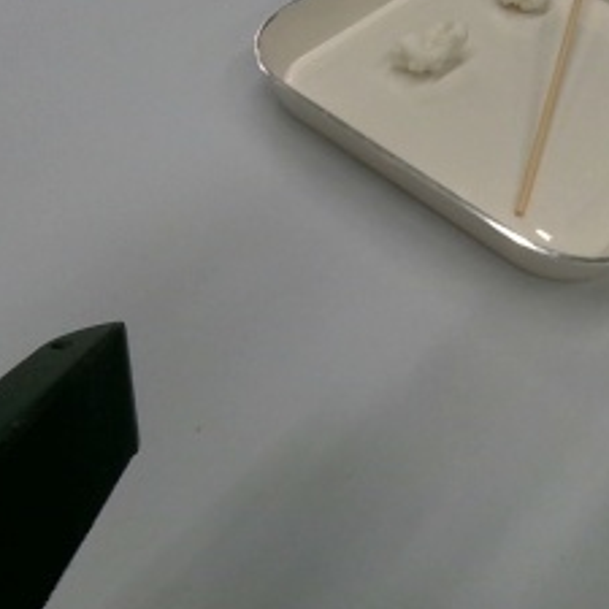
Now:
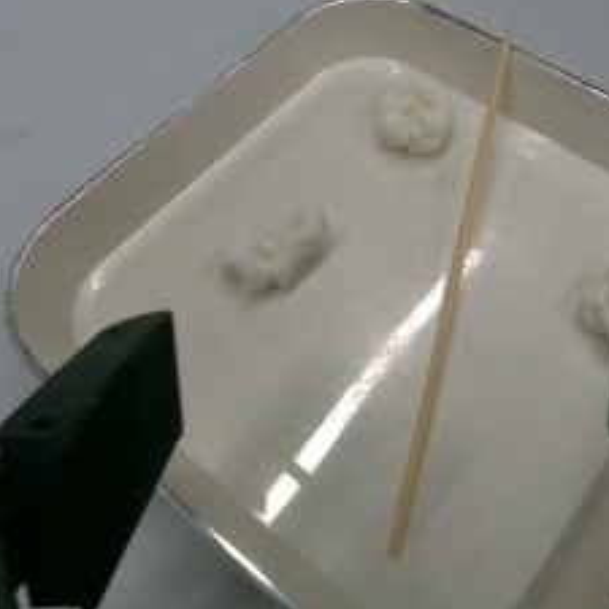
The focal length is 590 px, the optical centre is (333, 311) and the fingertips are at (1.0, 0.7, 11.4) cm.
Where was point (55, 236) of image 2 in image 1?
[285, 19]
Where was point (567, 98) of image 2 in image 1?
out of view
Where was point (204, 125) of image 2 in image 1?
out of view
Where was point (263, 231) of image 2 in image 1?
[424, 35]
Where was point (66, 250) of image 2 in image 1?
[290, 33]
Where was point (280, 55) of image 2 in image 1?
out of view
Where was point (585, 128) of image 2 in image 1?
out of view
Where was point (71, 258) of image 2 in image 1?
[290, 40]
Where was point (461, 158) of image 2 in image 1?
[559, 14]
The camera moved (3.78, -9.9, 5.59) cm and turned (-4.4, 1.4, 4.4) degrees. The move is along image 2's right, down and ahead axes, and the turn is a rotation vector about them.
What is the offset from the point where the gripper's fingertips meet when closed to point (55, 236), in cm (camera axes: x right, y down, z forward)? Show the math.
In image 1: (285, 19)
Lens distortion: small
With the camera's turn undone = (285, 19) rotated by (4.4, -1.4, -4.4) degrees = (243, -35)
Disparity in y = -35 - 236 = -271 px
Pixels from centre = -35 - 311 = -346 px
Depth = (focal length * move down - pixels from centre * move ahead) / disparity = (590 * (-9.9) - (-346) * 5.59) / (-271) = (-5841 - (-1934.14)) / (-271) = -3906.86 / (-271) = 14.4 cm
Right of the camera = (x - centre x) * depth / focal length = (55 - 333) * 14.4 / 590 = -6.8 cm
Down from the camera = (y - centre y) * depth / focal length = (236 - 311) * 14.4 / 590 = -1.8 cm
Offset = (right, down, depth) - fingertips = (-6.8, -1.8, 14.4) - (1.0, 0.7, 11.4) = (-7.8, -2.5, 3.0) cm
Between the fingers? no
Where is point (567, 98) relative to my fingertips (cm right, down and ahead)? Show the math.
In image 1: out of view, so can't triangulate
Estimated depth: about 16.6 cm
Right of the camera = (x - centre x) * depth / focal length = (567 - 333) * 16.6 / 590 = 6.6 cm
Down from the camera = (y - centre y) * depth / focal length = (98 - 311) * 16.6 / 590 = -6.0 cm
Offset = (right, down, depth) - fingertips = (6.6, -6.0, 16.6) - (1.0, 0.7, 11.4) = (5.6, -6.7, 5.2) cm
Between the fingers? no
